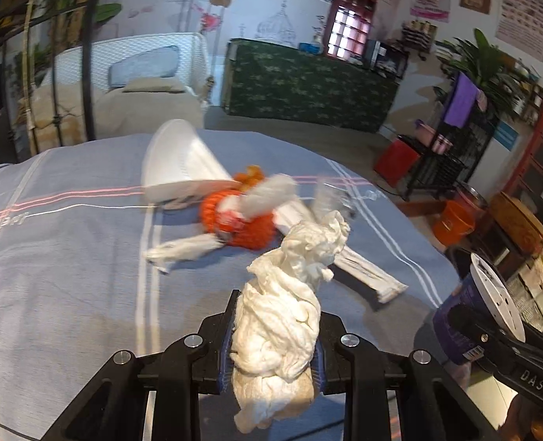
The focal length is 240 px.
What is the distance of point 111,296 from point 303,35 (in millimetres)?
2828

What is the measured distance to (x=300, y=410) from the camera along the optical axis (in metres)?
0.07

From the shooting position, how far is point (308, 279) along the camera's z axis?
0.10 m

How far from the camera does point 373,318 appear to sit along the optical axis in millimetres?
214

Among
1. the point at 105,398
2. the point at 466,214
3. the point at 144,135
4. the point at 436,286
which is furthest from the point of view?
the point at 466,214

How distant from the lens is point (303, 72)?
1960 millimetres

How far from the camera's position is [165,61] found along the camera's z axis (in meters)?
1.30

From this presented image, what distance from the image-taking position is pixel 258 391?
7.0 cm

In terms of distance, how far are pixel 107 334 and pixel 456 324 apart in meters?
0.28

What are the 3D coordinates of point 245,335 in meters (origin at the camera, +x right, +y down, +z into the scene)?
(-0.010, 0.041, 0.080)

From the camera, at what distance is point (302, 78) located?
2000mm

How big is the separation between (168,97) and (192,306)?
131.2 cm

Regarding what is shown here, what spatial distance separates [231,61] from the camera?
6.091 feet

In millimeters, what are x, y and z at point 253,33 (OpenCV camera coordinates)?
(-184, -1902, 1918)

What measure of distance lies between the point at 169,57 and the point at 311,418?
1.89 meters

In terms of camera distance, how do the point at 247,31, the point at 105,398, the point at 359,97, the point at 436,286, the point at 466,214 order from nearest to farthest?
the point at 105,398 → the point at 436,286 → the point at 466,214 → the point at 247,31 → the point at 359,97

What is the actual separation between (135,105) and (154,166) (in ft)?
3.72

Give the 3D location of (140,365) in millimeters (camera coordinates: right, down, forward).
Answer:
(-43, 47, 60)

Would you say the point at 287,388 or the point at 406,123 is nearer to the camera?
the point at 287,388

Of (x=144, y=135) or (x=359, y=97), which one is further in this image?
(x=359, y=97)

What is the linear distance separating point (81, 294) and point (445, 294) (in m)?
0.43

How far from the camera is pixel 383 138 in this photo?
8.397 ft
